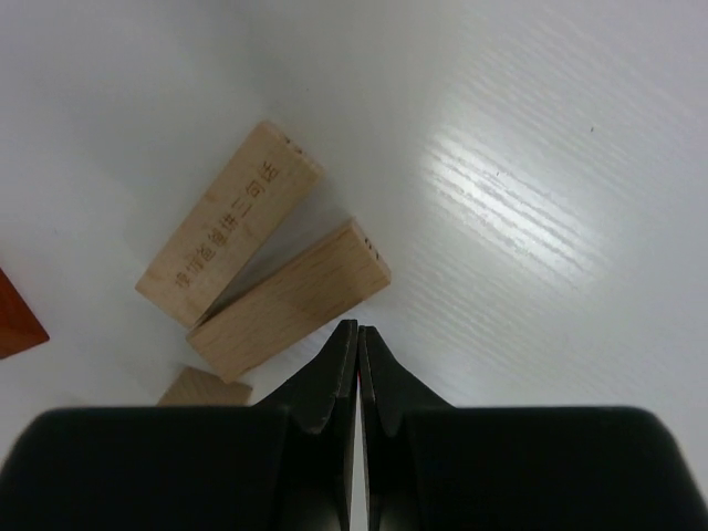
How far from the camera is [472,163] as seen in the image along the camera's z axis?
0.483ft

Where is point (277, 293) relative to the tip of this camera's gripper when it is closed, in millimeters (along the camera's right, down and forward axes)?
(-27, -14, 3)

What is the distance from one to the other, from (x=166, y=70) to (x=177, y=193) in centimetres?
4.0

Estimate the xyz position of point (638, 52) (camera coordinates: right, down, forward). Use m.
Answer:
(0.086, -0.068, 0.134)

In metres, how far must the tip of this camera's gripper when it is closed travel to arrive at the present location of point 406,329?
0.03

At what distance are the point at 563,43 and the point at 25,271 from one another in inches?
8.23

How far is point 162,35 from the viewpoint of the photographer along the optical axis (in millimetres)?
138

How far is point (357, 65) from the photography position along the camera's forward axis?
0.14m

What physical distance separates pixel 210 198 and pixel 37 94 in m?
0.07

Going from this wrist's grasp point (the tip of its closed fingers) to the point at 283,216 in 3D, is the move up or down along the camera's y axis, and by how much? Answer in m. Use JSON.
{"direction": "up", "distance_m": 0.039}

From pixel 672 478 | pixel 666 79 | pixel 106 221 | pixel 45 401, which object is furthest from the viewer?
pixel 45 401

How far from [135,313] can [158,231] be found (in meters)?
0.04

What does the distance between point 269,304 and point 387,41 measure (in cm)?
9.5

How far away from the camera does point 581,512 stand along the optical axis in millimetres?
29

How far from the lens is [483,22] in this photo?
13.3cm

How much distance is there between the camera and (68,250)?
0.538 feet

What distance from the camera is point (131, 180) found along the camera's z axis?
15.4cm

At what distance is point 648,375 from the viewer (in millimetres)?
171

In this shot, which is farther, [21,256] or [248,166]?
[21,256]

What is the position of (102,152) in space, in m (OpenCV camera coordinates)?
(-0.091, -0.042, 0.151)

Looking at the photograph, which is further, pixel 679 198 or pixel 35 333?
pixel 35 333

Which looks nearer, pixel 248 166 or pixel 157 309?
pixel 248 166

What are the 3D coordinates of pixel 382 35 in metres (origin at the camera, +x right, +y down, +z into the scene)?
(0.006, -0.074, 0.136)

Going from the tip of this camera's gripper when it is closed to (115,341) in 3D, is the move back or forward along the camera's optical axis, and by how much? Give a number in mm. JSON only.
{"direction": "forward", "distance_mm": 28}

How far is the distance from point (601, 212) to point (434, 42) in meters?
0.08

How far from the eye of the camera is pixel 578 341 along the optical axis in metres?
0.17

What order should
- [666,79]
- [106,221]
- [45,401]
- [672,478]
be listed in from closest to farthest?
[672,478] → [666,79] → [106,221] → [45,401]
